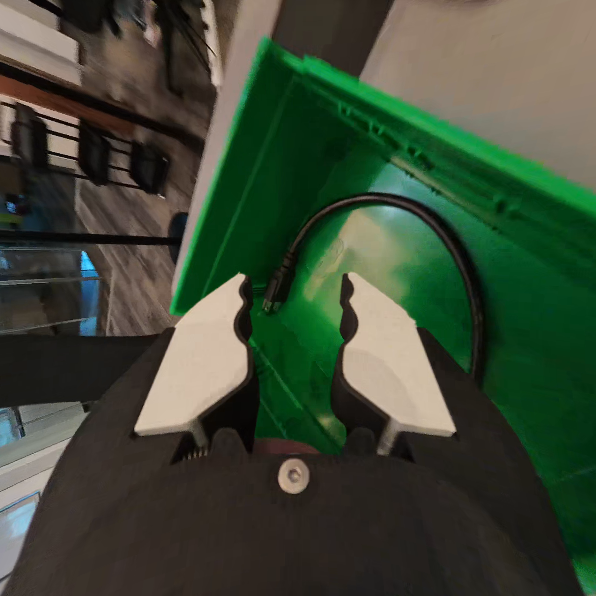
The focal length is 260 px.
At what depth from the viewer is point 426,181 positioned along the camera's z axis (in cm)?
16.9

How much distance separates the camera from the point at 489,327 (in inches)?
6.79

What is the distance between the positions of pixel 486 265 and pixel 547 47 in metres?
0.120

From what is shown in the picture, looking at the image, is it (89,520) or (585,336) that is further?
(585,336)

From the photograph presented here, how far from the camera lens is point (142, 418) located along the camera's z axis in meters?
0.062

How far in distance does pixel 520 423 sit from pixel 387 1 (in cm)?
30.9

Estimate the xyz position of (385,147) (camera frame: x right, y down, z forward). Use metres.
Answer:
(0.054, -0.094, 0.160)

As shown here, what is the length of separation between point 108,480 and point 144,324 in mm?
2720

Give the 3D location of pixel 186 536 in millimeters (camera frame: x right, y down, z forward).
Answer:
(-18, 39, 42)

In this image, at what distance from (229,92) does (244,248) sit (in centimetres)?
20.9

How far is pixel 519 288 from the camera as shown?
16.0cm

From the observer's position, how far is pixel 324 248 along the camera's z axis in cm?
24.3

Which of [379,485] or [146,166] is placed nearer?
[379,485]

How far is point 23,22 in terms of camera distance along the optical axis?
213.3 cm

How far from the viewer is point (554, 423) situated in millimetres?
159

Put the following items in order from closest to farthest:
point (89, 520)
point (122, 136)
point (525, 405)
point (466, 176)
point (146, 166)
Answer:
point (89, 520)
point (466, 176)
point (525, 405)
point (146, 166)
point (122, 136)

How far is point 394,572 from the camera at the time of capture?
0.039 m

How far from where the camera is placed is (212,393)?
0.223 feet

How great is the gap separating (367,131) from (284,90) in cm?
5.6

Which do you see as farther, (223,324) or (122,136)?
(122,136)

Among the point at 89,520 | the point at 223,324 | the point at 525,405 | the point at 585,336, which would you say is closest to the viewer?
the point at 89,520

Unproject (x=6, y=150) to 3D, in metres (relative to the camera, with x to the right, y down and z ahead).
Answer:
(-2.900, -1.464, 2.521)
